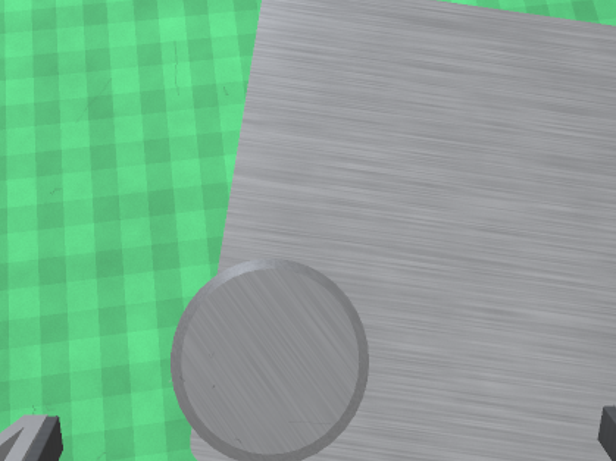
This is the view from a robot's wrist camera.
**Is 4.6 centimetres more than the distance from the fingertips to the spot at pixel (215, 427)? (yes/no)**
No.

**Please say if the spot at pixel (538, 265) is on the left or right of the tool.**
Right.

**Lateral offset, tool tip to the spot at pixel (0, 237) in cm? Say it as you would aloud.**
Sixteen centimetres to the left.

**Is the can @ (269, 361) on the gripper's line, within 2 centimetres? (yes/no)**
No.

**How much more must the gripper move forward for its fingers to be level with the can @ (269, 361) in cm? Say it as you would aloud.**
Eight centimetres.

